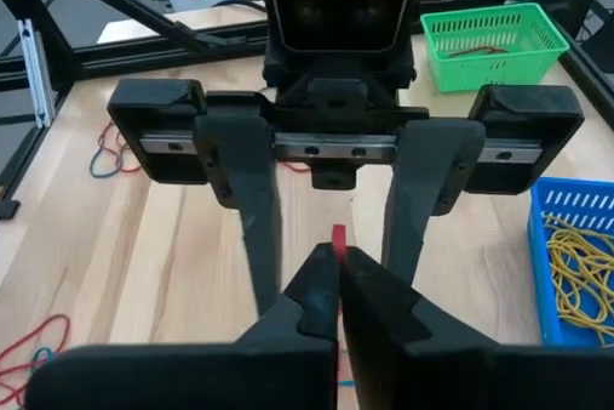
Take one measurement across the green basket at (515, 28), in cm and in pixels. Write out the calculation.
Physical size ≈ 15.4 cm
Opposite edges: (428, 53), (564, 40)
Apparent size = √((564 − 428)² + (53 − 40)²) = 137 px
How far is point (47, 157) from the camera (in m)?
0.524
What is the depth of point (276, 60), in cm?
15.9
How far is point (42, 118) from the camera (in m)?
0.568
